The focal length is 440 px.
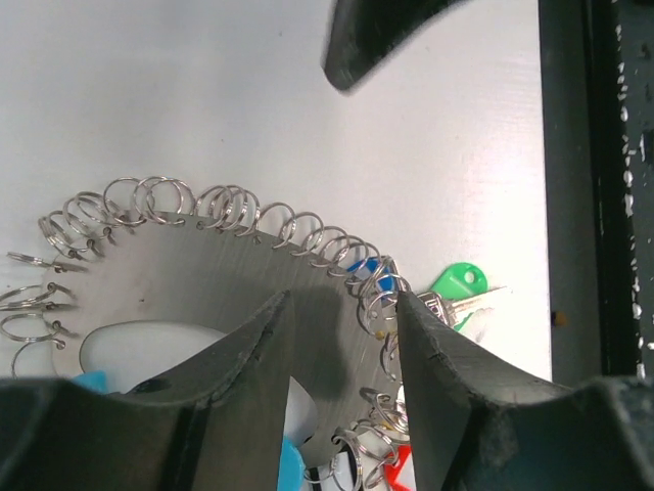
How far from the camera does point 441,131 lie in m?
0.223

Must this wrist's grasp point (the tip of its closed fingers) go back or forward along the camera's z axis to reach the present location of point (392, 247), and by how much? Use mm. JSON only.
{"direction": "forward", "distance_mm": 65}

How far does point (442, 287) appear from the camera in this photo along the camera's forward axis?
21.0cm

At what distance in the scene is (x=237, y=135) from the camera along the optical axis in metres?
0.227

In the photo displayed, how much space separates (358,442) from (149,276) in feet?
0.411

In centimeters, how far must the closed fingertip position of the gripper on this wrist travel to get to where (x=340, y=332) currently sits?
6.2

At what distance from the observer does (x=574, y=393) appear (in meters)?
0.038

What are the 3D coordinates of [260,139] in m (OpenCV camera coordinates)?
(-0.034, -0.054, 0.226)

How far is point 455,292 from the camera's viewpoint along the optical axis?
20.9 centimetres

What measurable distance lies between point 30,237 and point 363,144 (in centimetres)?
17.1

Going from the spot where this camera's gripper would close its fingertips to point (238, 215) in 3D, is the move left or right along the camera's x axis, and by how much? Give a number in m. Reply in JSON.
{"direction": "left", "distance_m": 0.049}

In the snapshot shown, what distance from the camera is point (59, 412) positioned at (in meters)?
0.035

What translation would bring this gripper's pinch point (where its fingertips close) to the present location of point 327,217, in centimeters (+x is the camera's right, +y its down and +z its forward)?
(-0.6, -3.2, 6.9)

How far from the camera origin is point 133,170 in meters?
0.226

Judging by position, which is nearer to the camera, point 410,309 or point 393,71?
point 410,309

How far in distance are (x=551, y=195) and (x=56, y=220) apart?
25.1cm

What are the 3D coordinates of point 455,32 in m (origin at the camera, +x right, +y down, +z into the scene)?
(0.069, -0.114, 0.233)

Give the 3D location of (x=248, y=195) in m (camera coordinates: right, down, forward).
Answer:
(-0.038, -0.025, 0.221)

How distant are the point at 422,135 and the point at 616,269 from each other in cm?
11.9

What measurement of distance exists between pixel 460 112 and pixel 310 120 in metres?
0.078

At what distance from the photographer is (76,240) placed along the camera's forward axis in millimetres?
221

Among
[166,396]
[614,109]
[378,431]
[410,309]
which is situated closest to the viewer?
[166,396]

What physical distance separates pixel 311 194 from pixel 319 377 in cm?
8.8

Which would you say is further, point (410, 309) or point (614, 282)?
point (614, 282)

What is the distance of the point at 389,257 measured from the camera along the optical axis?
0.699 ft

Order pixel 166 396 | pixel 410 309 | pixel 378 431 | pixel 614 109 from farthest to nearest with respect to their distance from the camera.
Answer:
pixel 614 109, pixel 378 431, pixel 410 309, pixel 166 396

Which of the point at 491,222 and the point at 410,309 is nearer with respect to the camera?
the point at 410,309
